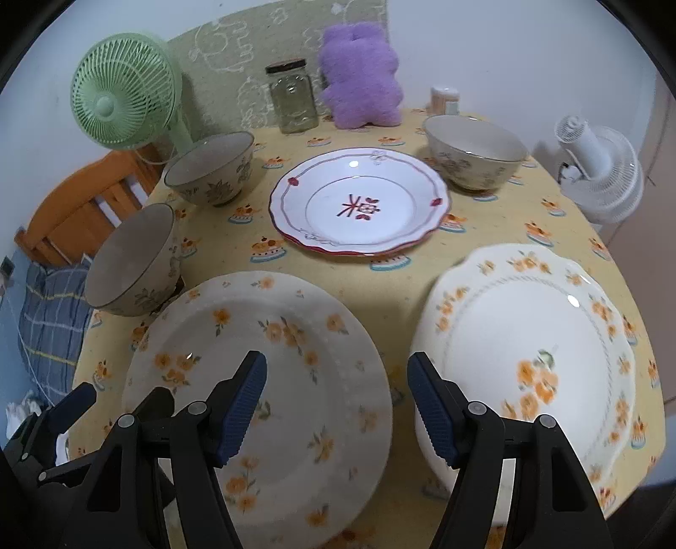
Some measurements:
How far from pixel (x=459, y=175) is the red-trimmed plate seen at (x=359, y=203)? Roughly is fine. 11 centimetres
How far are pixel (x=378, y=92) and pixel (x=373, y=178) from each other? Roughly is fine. 20 centimetres
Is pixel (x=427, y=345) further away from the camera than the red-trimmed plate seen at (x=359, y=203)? No
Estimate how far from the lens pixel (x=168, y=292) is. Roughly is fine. 20 centimetres
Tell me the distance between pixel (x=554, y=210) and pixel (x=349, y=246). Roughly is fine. 29 centimetres
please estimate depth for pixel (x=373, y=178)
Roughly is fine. 29 centimetres
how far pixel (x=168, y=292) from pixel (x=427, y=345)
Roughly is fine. 22 centimetres
